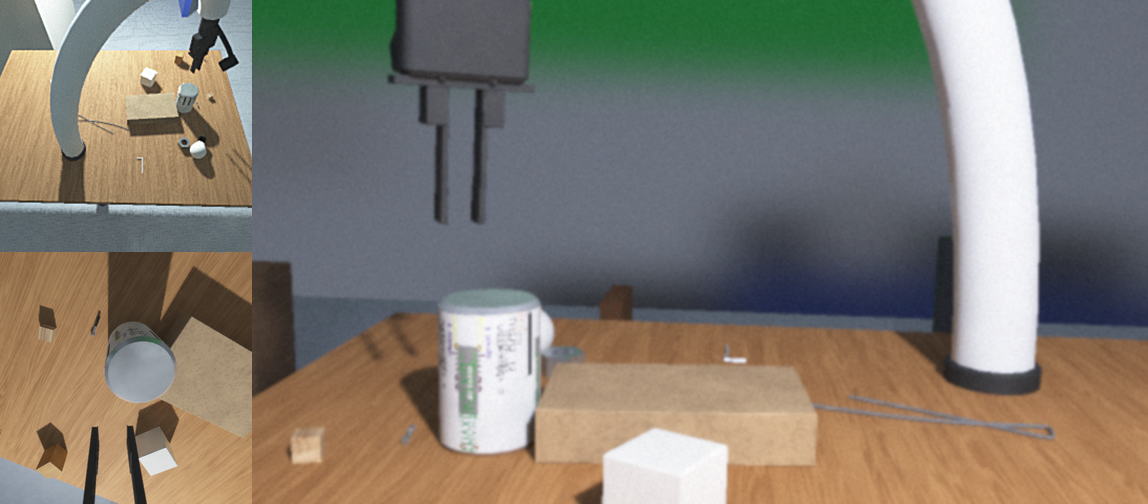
- Q: how far are the fingertips from the box at (220, 378)? Answer in a sentence.
- From the fingertips, the distance to the box at (220, 378) comes to 20.2 cm.
- Vertically, in the tool's frame, how far is it from the tool tip's line to the block at (47, 333)? Answer in a sentence.
- The TCP, moving up or down in the tool frame to center on the block at (47, 333), needs to go 4.3 cm up.
- Looking at this photo, what's the depth of the block at (47, 333)? Answer in a sentence.
- The estimated depth of the block at (47, 333) from the camera is 25.6 cm.
